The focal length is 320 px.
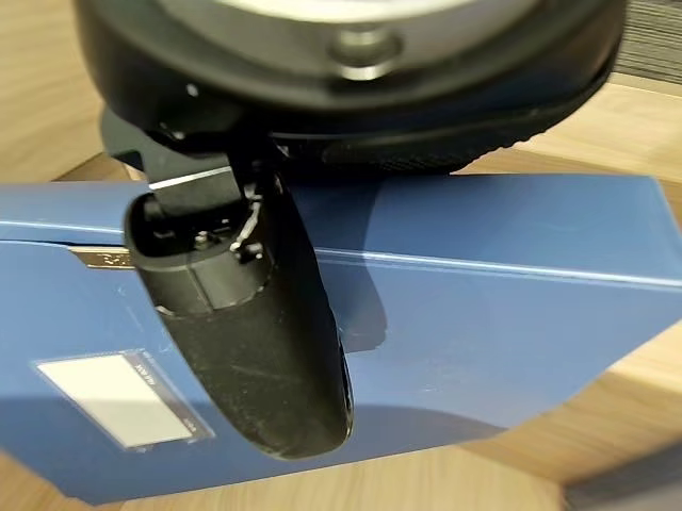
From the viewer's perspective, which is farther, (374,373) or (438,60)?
(374,373)

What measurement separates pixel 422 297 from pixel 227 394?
0.056m

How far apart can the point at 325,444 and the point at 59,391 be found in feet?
0.449

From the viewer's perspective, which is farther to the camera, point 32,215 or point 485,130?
point 32,215

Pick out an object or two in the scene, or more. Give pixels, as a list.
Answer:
- cover [478,287]

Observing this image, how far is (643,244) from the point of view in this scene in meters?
0.088

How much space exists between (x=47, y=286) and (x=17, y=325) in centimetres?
3.4

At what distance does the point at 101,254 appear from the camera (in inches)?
3.56

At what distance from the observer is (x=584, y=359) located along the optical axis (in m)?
0.115

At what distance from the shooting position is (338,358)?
3.23 inches

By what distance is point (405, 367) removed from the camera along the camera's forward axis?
115 millimetres

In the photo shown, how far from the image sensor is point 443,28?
4.4 cm

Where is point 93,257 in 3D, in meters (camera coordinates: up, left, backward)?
(0.003, 0.070, -0.091)

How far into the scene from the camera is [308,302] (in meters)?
0.067

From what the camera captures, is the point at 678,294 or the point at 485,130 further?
the point at 678,294

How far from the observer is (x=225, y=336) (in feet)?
0.199

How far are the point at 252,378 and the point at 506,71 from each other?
70 mm

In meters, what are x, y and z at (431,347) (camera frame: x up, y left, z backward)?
(-0.028, -0.031, -0.111)
